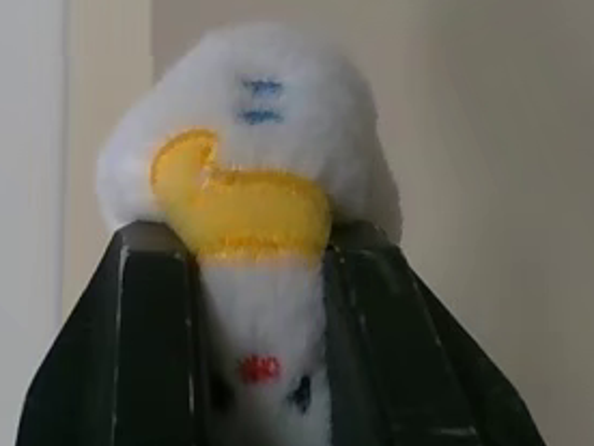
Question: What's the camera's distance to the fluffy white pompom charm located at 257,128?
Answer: 8.4 centimetres

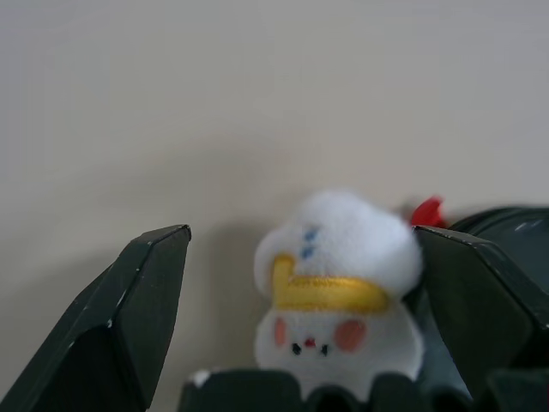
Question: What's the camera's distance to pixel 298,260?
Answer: 10.2 centimetres

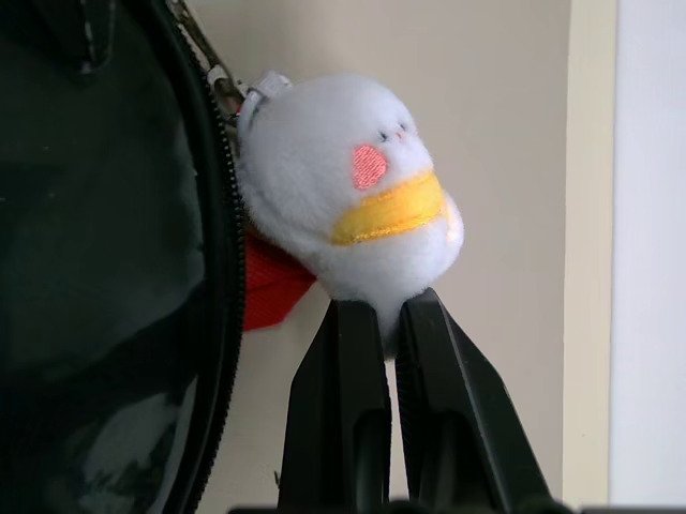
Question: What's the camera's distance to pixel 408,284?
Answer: 8.2 centimetres

